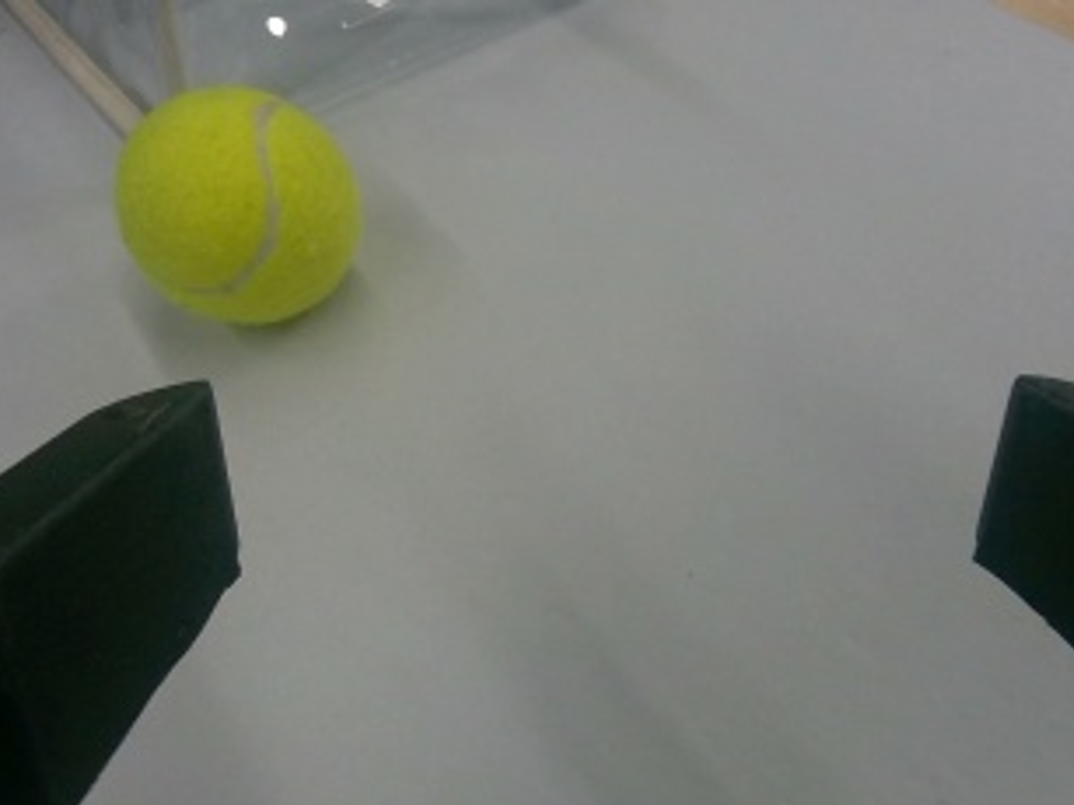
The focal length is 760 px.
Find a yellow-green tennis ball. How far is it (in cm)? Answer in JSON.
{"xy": [236, 183], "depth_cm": 19.3}
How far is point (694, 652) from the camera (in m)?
0.181
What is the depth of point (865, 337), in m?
0.235
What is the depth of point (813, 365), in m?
0.230
